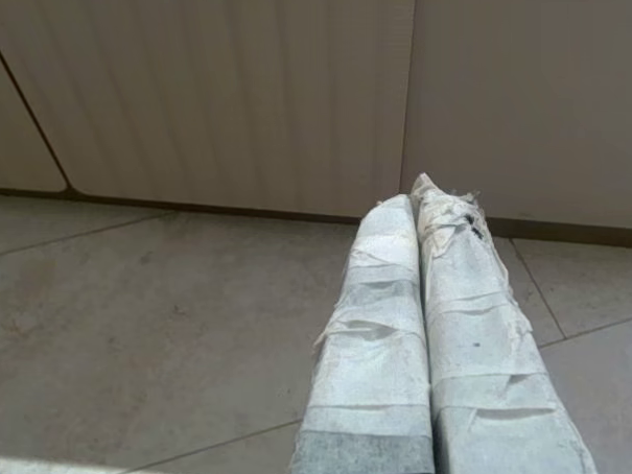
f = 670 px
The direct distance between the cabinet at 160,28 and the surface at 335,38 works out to 6.7 in.
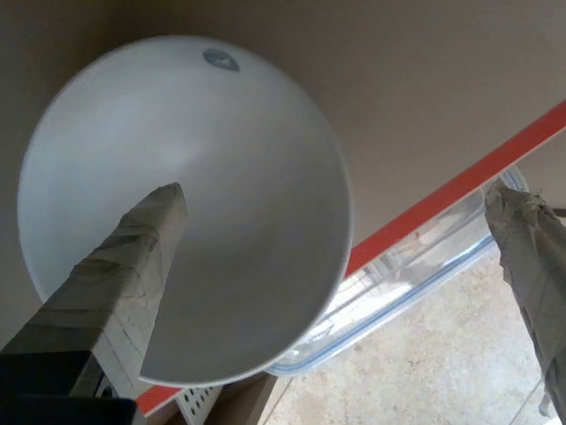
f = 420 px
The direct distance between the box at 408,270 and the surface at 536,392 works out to 17.9 in.
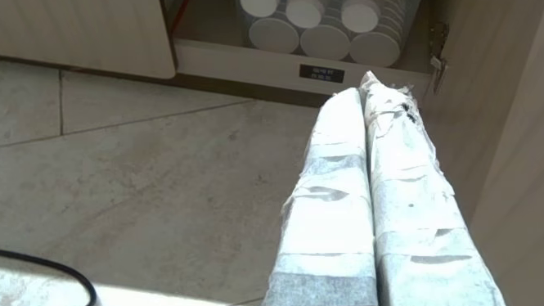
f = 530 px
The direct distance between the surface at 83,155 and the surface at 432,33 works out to 22.9 in.
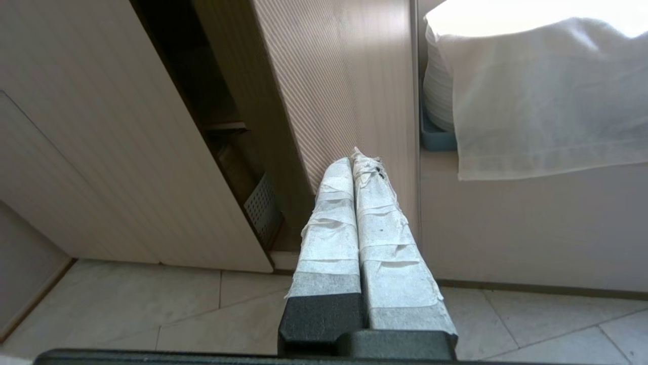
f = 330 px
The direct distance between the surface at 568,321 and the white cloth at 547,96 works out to 22.5 in.
